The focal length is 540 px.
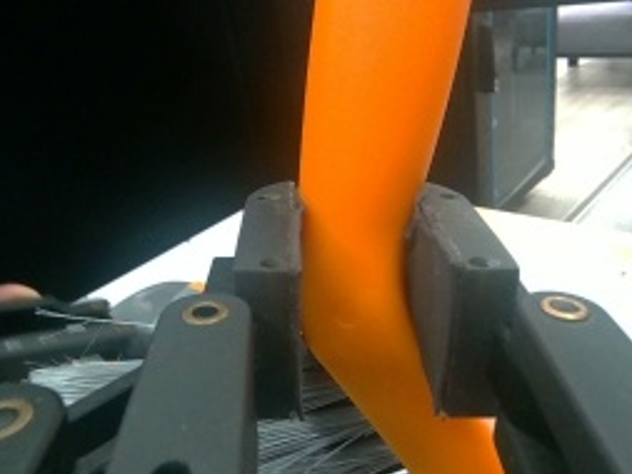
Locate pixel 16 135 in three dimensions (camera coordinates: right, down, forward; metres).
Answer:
(-0.547, -0.185, 0.982)

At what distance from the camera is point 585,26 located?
297.3cm

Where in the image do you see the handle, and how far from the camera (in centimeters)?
(370, 185), 8.7 centimeters

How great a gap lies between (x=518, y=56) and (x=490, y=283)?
1.791 metres

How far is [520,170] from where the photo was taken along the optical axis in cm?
187.8

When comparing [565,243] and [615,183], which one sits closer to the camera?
[565,243]

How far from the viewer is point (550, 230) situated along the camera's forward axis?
51.5cm

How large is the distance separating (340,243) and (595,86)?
373.0 centimetres

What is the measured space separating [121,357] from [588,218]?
195.1cm

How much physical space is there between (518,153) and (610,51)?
5.801 feet

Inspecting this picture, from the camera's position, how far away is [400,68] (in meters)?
0.081

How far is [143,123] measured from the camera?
1153 millimetres

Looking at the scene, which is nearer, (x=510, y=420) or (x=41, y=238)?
(x=510, y=420)

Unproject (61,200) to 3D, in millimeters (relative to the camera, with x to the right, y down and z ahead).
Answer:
(-500, -71, 1060)

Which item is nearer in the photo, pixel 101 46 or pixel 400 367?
pixel 400 367

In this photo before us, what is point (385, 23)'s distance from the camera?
0.079 meters

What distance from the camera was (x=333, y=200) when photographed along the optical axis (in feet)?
0.295

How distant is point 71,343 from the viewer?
0.576 ft
